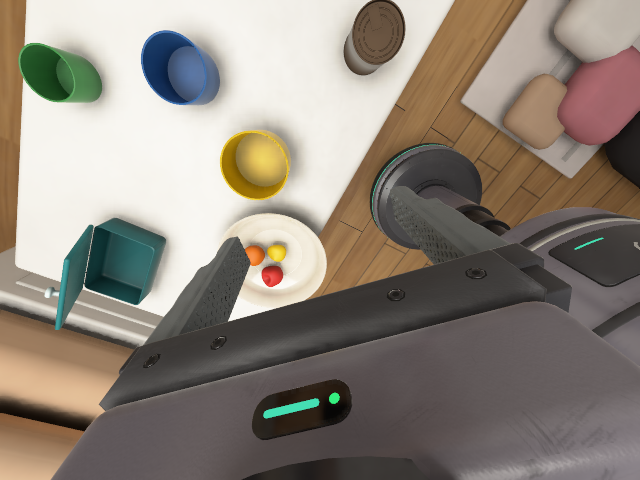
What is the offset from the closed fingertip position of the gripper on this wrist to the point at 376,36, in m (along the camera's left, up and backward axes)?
(-0.075, 0.252, -0.145)

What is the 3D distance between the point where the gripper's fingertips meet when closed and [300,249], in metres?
0.38

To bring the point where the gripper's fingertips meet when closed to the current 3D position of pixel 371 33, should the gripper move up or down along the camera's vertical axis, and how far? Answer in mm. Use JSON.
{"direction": "up", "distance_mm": 255}

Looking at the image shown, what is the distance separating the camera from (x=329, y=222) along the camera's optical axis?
131.6cm

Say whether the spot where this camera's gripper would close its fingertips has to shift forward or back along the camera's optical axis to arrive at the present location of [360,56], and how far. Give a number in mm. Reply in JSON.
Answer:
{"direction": "forward", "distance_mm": 150}

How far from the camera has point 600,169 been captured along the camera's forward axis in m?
1.24

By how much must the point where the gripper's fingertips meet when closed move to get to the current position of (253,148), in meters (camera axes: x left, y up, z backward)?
(0.119, 0.158, -0.283)

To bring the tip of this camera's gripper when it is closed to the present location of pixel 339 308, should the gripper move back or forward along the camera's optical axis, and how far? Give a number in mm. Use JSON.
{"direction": "back", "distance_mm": 116}

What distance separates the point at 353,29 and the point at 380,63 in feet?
0.17

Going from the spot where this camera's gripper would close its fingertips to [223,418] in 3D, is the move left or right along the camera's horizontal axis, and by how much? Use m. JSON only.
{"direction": "left", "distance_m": 0.017}

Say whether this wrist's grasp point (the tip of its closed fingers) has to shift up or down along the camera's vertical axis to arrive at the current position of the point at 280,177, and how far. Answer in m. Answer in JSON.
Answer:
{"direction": "up", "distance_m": 0.111}

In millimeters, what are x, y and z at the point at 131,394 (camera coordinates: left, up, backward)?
(47, -39, -65)

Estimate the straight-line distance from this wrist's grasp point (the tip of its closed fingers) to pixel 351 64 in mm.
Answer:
341

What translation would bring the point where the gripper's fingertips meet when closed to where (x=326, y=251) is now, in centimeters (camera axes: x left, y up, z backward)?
(-3.7, -7.1, -120.2)

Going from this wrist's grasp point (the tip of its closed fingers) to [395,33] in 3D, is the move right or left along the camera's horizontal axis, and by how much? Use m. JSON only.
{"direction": "right", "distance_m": 0.099}

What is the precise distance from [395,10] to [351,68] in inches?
4.15

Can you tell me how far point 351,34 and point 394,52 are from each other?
6.1 centimetres

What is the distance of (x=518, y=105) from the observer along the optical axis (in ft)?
3.36

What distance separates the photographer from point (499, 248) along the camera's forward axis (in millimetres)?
85

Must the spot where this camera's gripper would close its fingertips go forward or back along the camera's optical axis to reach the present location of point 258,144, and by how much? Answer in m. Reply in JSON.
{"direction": "forward", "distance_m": 0.280}
